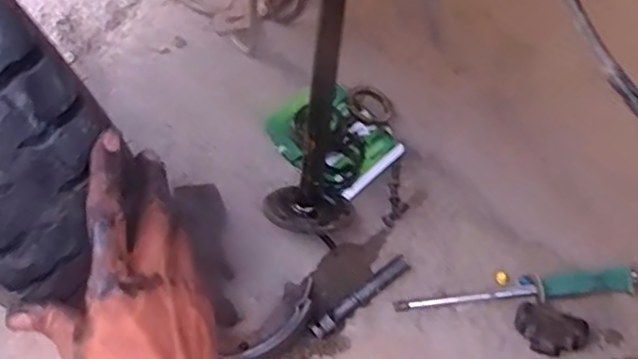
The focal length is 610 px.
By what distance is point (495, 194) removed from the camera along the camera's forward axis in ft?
2.367

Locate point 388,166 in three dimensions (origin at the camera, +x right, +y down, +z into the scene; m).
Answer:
(0.084, -0.015, 0.738)

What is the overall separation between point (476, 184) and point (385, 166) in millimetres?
110

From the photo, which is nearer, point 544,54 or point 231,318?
point 231,318

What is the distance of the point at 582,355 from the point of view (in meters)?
0.638

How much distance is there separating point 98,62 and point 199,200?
0.968 ft

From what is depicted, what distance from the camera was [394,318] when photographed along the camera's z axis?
2.164ft

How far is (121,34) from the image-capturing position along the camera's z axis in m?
0.867

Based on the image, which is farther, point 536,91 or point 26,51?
point 536,91

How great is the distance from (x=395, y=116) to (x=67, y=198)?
47.8 cm

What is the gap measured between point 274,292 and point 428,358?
7.22 inches

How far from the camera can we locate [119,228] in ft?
1.154

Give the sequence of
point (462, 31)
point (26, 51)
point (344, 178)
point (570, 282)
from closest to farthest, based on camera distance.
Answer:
point (26, 51), point (570, 282), point (344, 178), point (462, 31)

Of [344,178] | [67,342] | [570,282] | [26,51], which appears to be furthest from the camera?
[344,178]

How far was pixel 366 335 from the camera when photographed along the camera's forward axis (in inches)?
25.81

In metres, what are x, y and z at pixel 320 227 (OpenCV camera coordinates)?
(0.002, 0.051, 0.653)

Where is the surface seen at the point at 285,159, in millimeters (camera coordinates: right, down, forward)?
(-41, -25, 750)

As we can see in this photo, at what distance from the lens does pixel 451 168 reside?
29.08 inches

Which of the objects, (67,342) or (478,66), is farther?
(478,66)

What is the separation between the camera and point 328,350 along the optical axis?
0.660 meters

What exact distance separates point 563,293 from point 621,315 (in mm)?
71

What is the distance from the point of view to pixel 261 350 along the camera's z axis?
62.0 cm

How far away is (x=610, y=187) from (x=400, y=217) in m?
0.239
